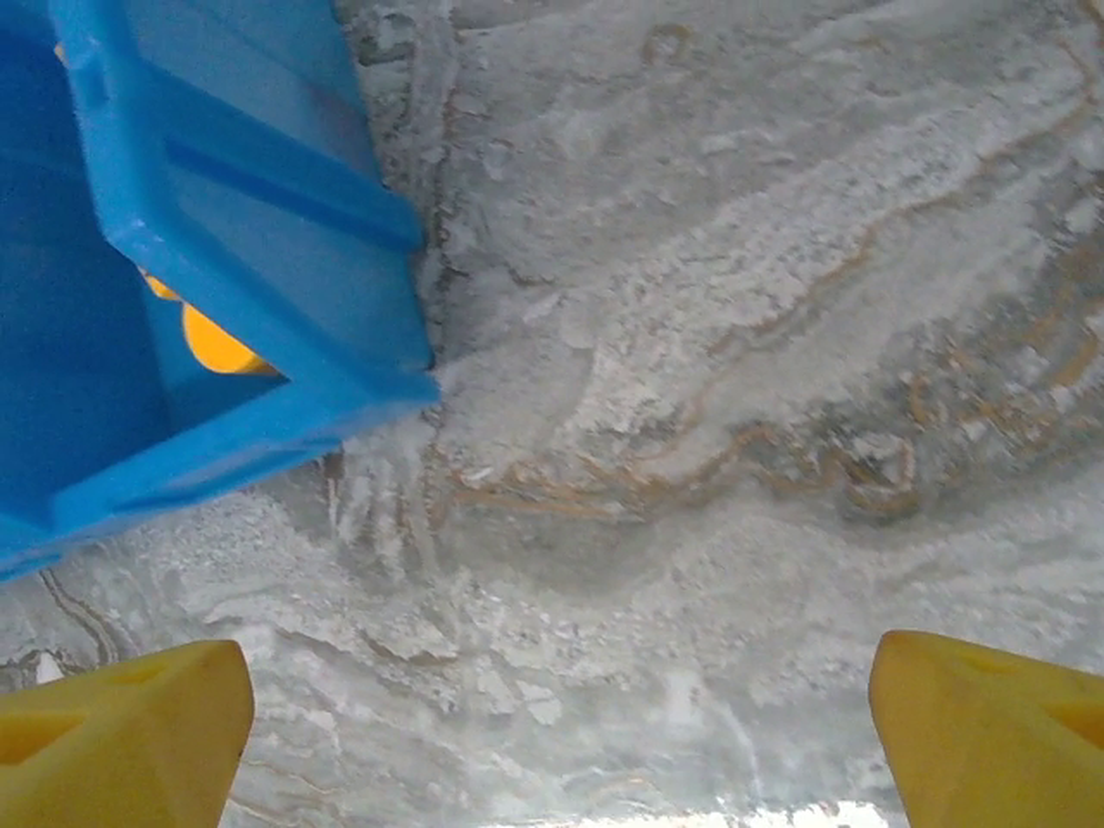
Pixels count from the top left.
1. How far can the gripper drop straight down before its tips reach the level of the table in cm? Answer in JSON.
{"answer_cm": 11.1}
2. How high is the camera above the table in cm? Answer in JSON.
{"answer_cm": 19.7}
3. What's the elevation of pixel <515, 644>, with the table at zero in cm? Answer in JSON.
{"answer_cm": 0.0}
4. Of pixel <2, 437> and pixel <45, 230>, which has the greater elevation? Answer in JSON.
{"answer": "pixel <2, 437>"}
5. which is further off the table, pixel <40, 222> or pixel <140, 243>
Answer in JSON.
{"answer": "pixel <140, 243>"}
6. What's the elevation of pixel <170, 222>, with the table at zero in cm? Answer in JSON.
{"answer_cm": 10.7}
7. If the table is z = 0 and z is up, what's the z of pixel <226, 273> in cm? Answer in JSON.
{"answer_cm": 9.6}
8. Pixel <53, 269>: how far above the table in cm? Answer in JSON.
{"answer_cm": 4.0}
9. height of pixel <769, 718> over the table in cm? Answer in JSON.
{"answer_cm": 0.0}
